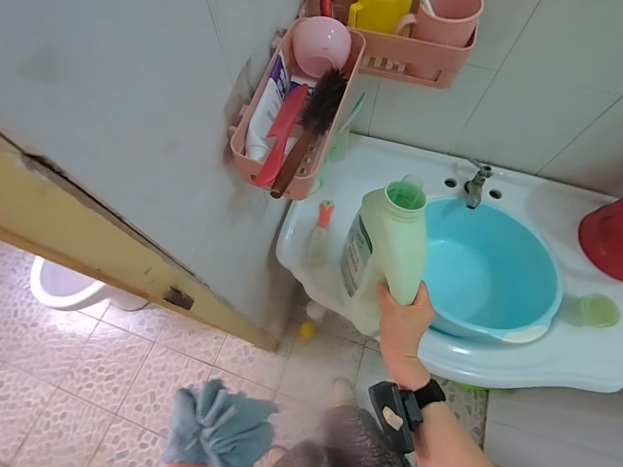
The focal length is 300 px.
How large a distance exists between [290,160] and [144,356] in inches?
55.12

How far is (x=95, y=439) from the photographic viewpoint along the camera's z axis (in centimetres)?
122.0

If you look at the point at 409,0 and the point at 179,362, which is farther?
the point at 179,362

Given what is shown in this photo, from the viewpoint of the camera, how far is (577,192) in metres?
0.668

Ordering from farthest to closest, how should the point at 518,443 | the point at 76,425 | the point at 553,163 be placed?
the point at 76,425
the point at 518,443
the point at 553,163

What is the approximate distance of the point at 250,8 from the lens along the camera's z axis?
0.345m

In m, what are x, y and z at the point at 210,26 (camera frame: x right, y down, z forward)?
(-0.099, -0.203, 0.290)

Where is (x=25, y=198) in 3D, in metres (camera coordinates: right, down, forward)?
(-0.183, -0.022, 0.189)

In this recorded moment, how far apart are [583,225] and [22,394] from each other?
6.830 ft

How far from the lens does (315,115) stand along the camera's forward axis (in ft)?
1.242

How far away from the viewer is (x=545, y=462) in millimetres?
914

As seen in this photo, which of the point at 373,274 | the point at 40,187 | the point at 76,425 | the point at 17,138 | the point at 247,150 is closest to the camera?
the point at 17,138

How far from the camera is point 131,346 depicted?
1.354 meters

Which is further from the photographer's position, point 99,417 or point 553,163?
point 99,417

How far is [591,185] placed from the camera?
0.662 m

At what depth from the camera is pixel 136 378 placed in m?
1.291

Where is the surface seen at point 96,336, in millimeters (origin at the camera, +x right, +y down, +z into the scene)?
(-1009, 481, 1386)

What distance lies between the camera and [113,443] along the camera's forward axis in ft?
3.947

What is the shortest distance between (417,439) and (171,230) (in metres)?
0.373

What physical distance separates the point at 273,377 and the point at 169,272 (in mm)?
1110

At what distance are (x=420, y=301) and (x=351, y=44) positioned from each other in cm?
38.4

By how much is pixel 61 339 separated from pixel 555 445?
196.7cm

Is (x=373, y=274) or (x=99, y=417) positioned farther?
(x=99, y=417)
